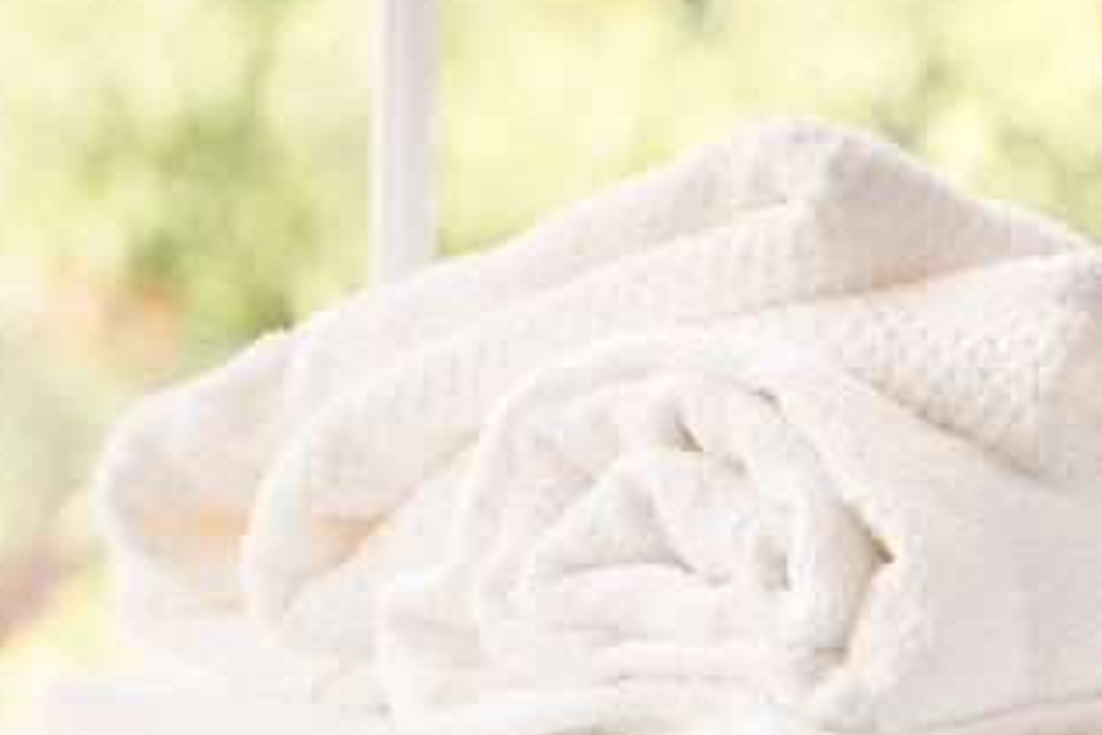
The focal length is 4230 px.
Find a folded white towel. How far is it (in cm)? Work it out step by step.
Position in the image: (435, 365)
Edge pixels: (120, 582), (911, 162)
Apparent size = √((911 - 120)² + (582 - 162)²) = 896 px
True size ≈ 24.2 cm
Depth = focal length · true size / apparent size = 4230 · 24.2 / 896 = 114.2 cm
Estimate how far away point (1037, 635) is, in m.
1.025
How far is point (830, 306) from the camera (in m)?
1.082
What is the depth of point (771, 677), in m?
1.019
